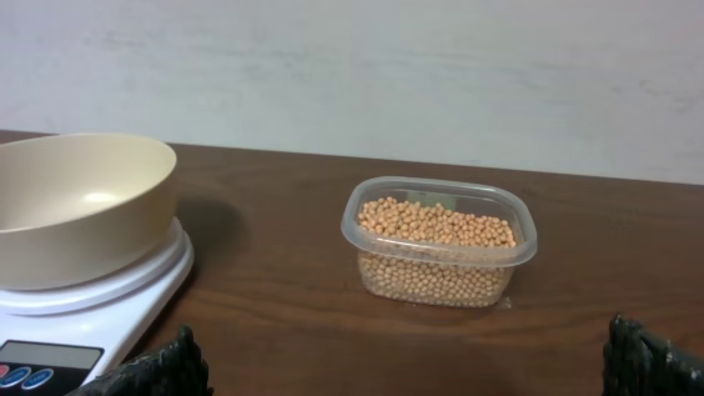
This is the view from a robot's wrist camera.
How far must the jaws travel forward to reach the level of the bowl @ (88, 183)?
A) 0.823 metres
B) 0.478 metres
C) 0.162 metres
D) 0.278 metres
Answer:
D
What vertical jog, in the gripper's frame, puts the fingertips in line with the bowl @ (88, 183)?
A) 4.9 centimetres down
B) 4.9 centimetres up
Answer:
A
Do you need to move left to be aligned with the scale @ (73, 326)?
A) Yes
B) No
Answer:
A
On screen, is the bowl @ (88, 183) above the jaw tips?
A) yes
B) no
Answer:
A
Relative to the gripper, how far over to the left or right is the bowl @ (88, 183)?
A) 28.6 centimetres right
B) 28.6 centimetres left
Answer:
B
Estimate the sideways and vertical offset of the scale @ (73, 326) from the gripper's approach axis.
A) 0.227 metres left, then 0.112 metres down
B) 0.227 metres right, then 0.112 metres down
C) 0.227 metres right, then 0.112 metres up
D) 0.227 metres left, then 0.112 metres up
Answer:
A
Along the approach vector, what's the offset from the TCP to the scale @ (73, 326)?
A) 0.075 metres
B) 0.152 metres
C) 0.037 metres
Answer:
B
